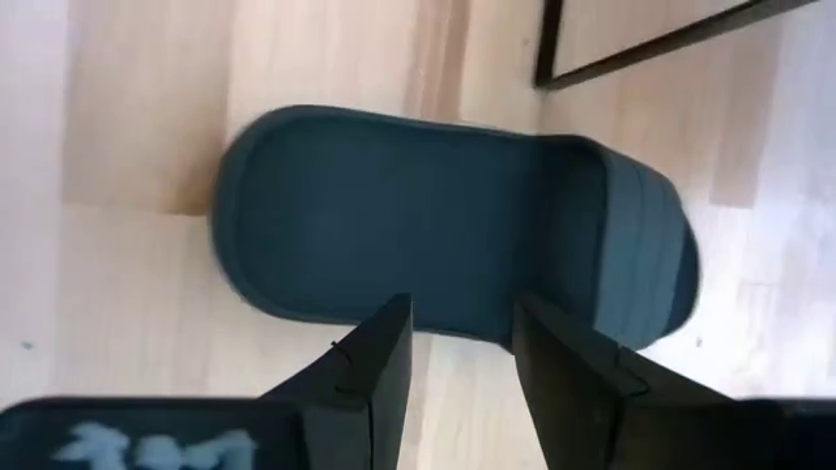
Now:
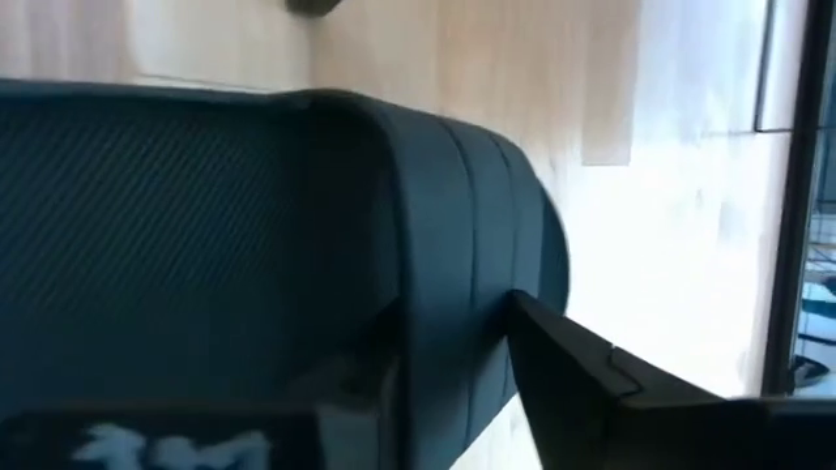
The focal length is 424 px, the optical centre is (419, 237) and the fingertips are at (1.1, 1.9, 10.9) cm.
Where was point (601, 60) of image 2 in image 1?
[737, 122]
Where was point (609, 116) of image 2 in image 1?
[738, 167]
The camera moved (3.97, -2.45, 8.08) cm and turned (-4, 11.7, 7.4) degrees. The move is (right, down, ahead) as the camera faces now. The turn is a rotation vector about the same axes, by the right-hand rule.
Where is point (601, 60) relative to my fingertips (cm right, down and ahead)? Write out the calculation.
Match in image 1: (737, 122)
Lens distortion: small, but the parallax is too slight for a reliable depth
Depth ≈ 21.8 cm
Right of the camera = (x − centre x) × depth ÷ focal length = (601 − 419) × 21.8 ÷ 424 = 9.4 cm
Down from the camera = (y − centre y) × depth ÷ focal length = (60 − 237) × 21.8 ÷ 424 = -9.1 cm
Offset = (right, down, depth) − fingertips = (9.4, -9.1, 21.8) − (1.1, 1.9, 10.9) = (8.3, -11.0, 10.9) cm
Between the fingers? no
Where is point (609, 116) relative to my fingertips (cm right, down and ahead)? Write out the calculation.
Match in image 1: (738, 167)
Lens distortion: small
With the camera's turn undone = (738, 167) rotated by (4, -11.7, -7.4) degrees = (611, 115)
Parallax in x = 611 − 609 = 2 px, too small to triangulate
Depth ≈ 22.7 cm
Right of the camera = (x − centre x) × depth ÷ focal length = (609 − 419) × 22.7 ÷ 424 = 10.2 cm
Down from the camera = (y − centre y) × depth ÷ focal length = (116 − 237) × 22.7 ÷ 424 = -6.5 cm
Offset = (right, down, depth) − fingertips = (10.2, -6.5, 22.7) − (1.1, 1.9, 10.9) = (9.1, -8.4, 11.8) cm
Between the fingers? no
